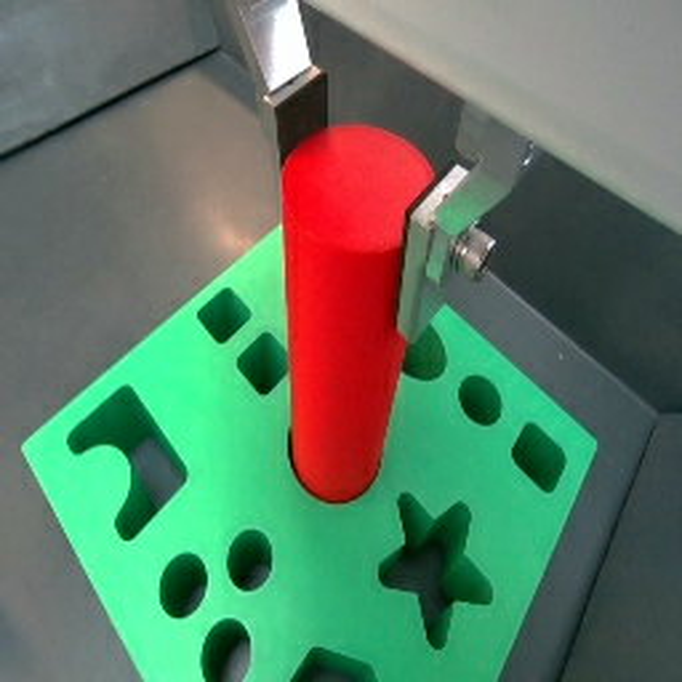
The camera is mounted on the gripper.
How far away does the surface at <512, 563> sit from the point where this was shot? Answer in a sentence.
It's about 20.8 cm away.
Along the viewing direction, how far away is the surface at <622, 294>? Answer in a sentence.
It's about 30.1 cm away.
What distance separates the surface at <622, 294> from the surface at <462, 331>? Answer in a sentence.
I get 13.2 cm.
